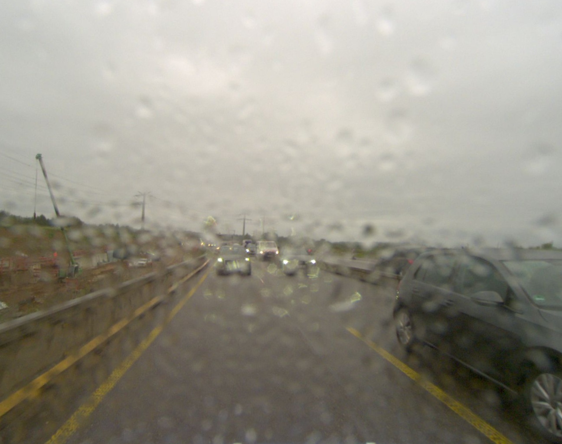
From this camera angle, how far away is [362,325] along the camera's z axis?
8.06 m

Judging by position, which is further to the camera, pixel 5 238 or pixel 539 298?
pixel 5 238

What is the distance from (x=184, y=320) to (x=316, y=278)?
36.4ft

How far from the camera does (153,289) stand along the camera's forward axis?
9.12 metres

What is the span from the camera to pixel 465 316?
4165 millimetres

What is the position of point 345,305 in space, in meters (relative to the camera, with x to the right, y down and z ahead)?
(1.64, 2.21, 10.48)

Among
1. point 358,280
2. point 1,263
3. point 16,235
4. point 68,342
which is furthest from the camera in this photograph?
point 16,235

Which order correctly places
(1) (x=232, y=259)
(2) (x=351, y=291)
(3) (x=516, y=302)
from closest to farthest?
1. (3) (x=516, y=302)
2. (2) (x=351, y=291)
3. (1) (x=232, y=259)

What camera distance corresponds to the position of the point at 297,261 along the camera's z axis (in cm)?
1976

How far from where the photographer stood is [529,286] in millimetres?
5203

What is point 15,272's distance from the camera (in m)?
53.3

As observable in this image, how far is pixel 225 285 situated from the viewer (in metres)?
15.1

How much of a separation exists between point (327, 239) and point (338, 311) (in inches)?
1689

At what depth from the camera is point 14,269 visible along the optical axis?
162 feet

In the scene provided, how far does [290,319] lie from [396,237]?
25541 mm

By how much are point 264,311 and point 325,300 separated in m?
2.32

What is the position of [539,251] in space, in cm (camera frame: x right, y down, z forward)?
(1828, 221, 3058)

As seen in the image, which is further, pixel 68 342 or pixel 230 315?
pixel 230 315

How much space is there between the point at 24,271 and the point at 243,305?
5495 centimetres

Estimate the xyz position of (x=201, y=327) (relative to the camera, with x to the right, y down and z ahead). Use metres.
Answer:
(-1.62, 2.11, 7.63)

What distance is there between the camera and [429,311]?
498 cm

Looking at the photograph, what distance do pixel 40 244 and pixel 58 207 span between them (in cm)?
2837

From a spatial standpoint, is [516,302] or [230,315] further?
[230,315]
